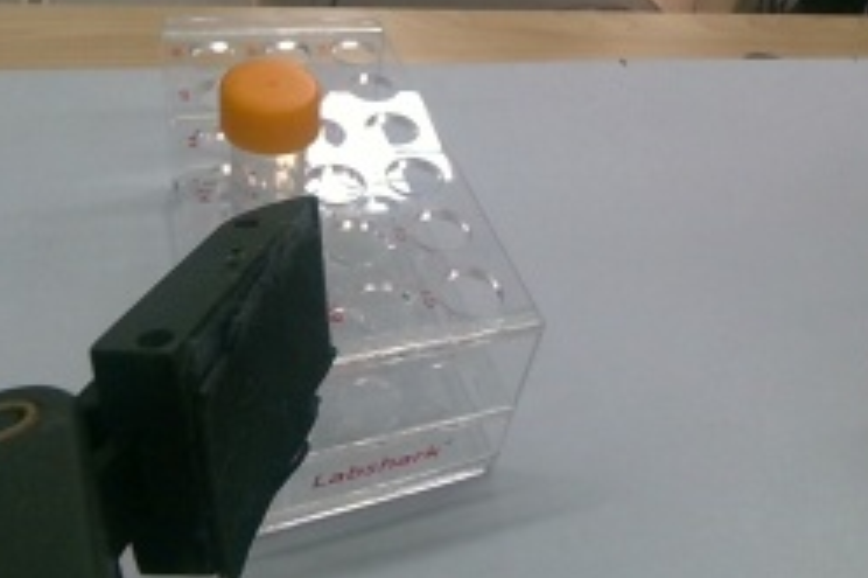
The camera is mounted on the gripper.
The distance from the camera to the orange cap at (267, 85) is 159 mm.
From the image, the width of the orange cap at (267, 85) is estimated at 19 mm.
